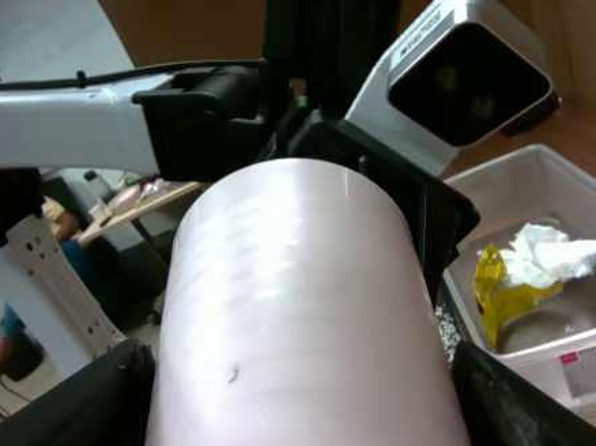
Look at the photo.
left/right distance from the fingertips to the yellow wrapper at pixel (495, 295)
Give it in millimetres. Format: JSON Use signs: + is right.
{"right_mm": 213}
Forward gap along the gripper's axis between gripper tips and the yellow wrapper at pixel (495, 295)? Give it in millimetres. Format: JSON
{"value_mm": 322}
